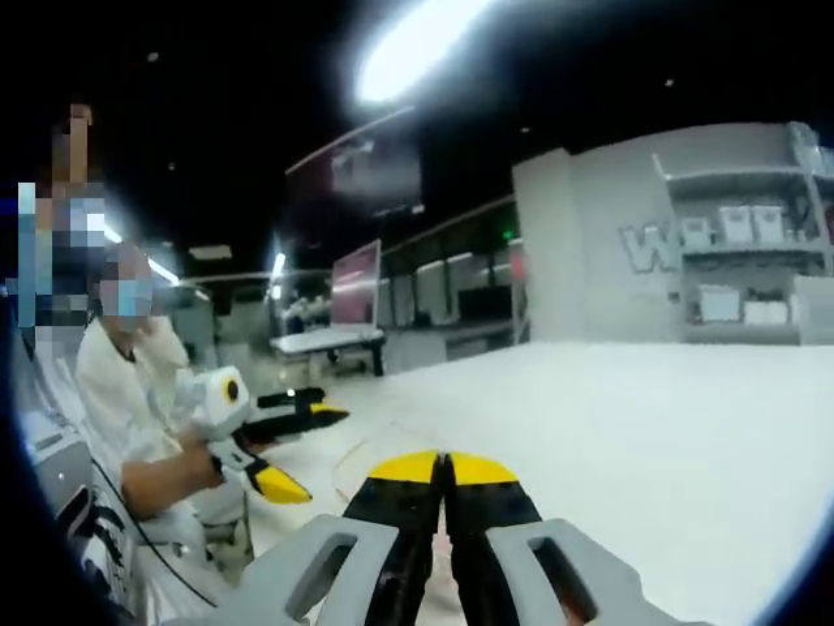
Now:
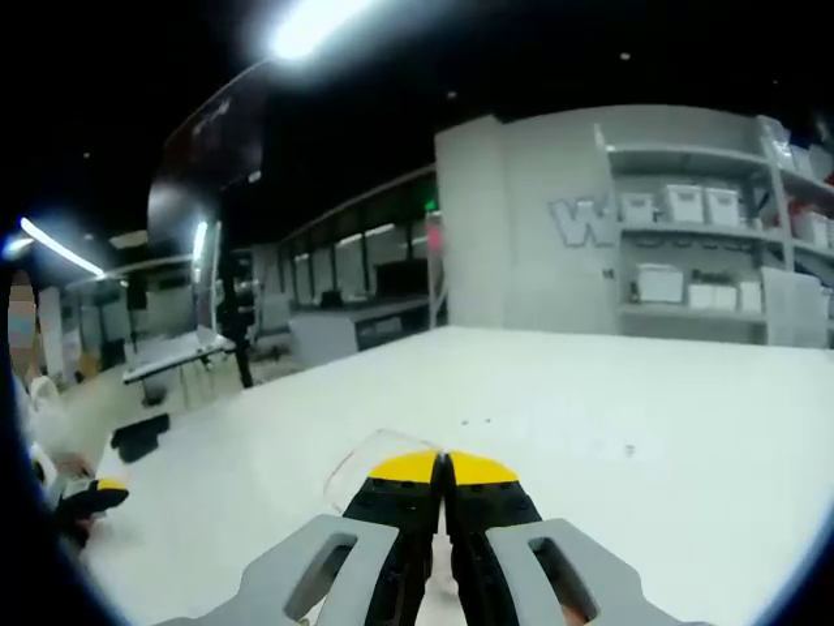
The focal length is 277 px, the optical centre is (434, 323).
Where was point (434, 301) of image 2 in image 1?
[518, 325]
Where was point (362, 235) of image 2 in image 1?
[444, 262]
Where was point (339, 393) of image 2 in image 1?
[473, 375]
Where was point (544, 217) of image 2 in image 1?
[615, 244]
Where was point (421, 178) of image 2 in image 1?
[499, 208]
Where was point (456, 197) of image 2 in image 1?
[535, 226]
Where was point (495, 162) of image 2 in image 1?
[569, 193]
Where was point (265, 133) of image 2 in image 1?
[421, 176]
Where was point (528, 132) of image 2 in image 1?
[595, 162]
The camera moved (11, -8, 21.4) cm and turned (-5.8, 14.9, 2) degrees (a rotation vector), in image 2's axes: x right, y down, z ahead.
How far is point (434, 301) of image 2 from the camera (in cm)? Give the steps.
In image 1: (518, 325)
Lens distortion: small
Without the rotation = (518, 325) rotated by (5.8, -14.9, -2) degrees = (443, 296)
Disparity in x = 443 - 434 = 9 px, too small to triangulate
Depth by eye ≈ 288.2 cm
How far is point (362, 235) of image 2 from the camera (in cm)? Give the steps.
In image 1: (444, 262)
Lens distortion: small
Without the rotation = (444, 262) rotated by (5.8, -14.9, -2) degrees = (367, 231)
Disparity in x = 367 - 362 = 5 px, too small to triangulate
Depth by eye ≈ 404.9 cm
